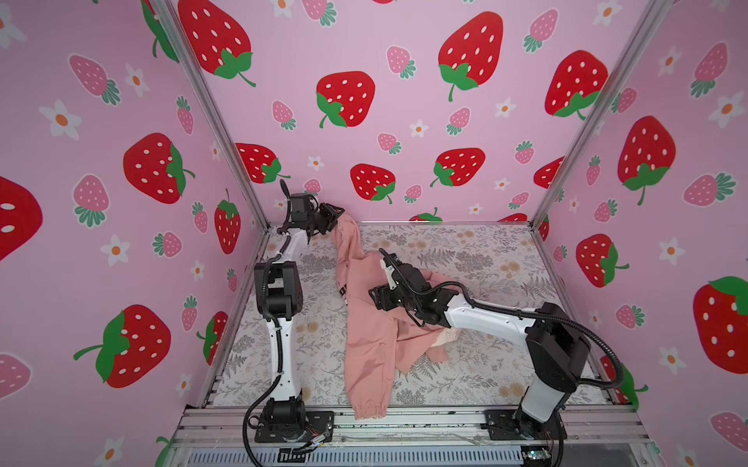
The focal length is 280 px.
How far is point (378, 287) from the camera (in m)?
0.773
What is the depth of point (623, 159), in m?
0.812
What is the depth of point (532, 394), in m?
0.598
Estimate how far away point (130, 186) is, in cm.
62.2
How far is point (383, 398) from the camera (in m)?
0.781
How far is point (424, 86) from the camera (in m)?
0.859
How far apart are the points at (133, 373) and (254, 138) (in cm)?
74.6
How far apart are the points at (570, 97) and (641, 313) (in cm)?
66.2
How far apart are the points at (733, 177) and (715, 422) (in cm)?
49.9
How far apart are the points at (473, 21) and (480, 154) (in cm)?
39.9
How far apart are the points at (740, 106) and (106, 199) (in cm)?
124.6
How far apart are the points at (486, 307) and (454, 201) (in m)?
0.705
